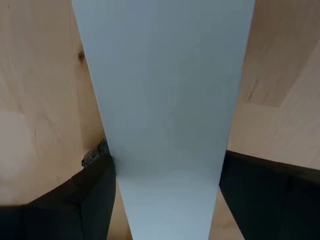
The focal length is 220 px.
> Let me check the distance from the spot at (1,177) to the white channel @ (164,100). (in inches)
8.5 in
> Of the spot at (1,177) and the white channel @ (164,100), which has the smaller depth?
the white channel @ (164,100)
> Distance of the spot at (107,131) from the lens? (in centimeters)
8.3 cm
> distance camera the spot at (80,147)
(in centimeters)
16.8 cm
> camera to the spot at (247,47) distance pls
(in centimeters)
11.3 cm
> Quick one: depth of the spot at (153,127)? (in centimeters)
8.0 cm
